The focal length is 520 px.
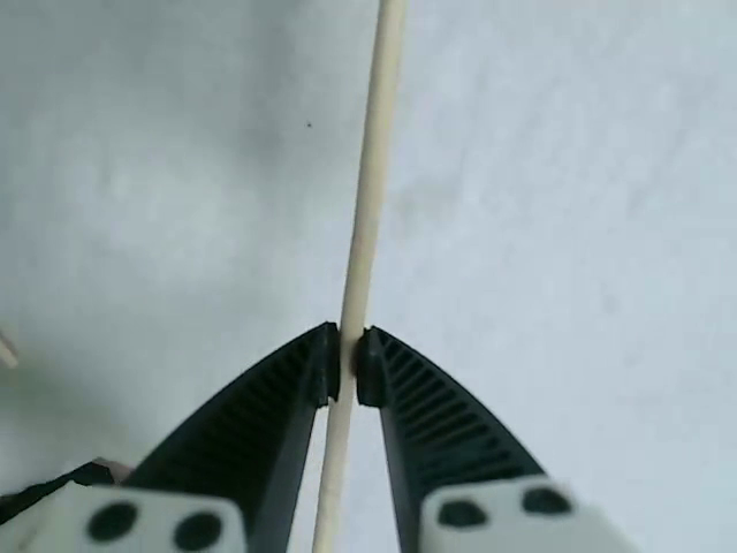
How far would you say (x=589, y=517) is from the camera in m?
0.076

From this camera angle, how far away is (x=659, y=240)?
0.547 feet

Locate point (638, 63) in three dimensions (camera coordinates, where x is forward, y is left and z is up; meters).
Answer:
(0.144, -0.071, 0.059)

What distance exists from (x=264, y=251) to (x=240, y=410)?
74 mm

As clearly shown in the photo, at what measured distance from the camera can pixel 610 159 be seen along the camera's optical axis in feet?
0.510

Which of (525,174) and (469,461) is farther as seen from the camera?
(525,174)

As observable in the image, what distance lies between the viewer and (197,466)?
88 mm

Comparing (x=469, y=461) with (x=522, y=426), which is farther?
(x=522, y=426)

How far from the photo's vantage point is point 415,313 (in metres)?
0.177

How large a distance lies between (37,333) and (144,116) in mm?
87

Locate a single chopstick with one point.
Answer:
(371, 172)

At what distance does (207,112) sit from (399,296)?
3.19 inches

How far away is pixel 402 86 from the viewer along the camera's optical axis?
0.146 metres

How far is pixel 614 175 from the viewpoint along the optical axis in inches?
6.20

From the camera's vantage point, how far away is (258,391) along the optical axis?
0.353 ft

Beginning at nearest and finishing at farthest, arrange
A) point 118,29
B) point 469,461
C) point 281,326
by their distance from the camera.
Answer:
point 469,461, point 118,29, point 281,326

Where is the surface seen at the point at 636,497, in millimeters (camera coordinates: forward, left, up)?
(213, -105, -90)

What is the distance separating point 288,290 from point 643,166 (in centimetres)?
11.7
